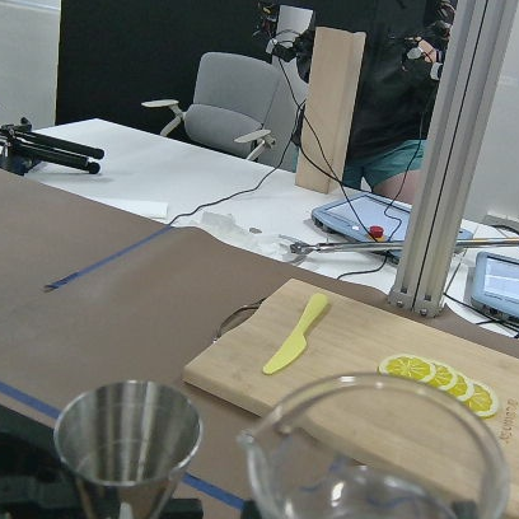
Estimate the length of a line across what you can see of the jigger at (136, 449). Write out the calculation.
Real size ≈ 5.3 cm
Opposite edges: (56, 449), (196, 449)
Apparent size = 196 - 56 = 140 px
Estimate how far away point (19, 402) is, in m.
0.534
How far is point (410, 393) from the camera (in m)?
0.306
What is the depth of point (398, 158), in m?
1.717
